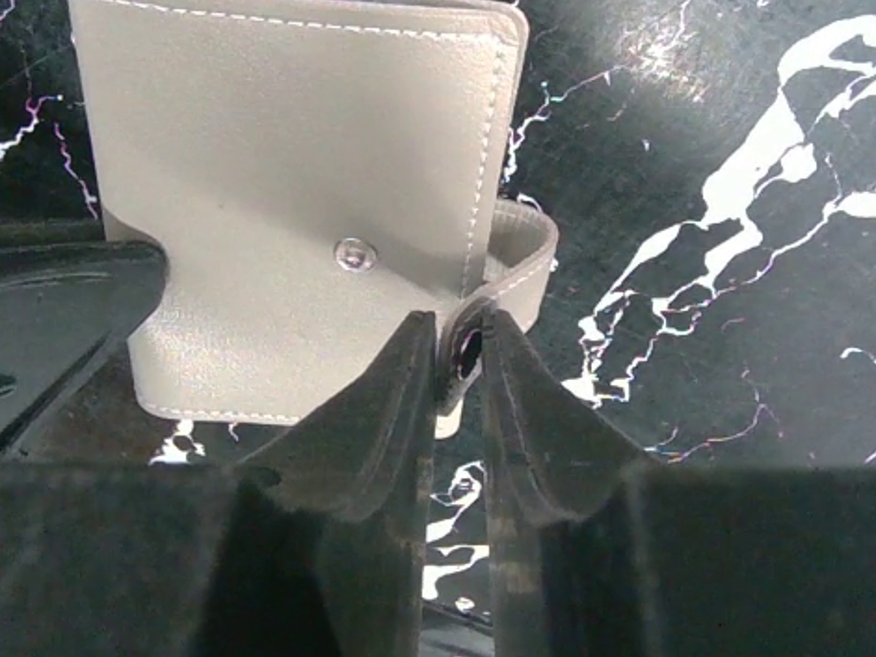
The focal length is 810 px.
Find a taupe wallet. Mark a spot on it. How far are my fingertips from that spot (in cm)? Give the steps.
Where the fingertips would meet: at (456, 326), depth ≈ 14.9 cm
Taupe wallet: at (298, 92), depth ≈ 13.7 cm
Forward = object depth - fingertip depth = 13.7 - 14.9 = -1.2 cm
Right of the fingertips ≈ -2.7 cm
Down from the fingertips ≈ -4.1 cm
Total distance = sqrt(forward^2 + right^2 + down^2) = sqrt((-1.2)^2 + (-2.7)^2 + (-4.1)^2) = 5.1 cm
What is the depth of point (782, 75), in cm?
14.9
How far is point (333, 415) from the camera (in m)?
0.10
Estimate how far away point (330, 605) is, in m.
0.05
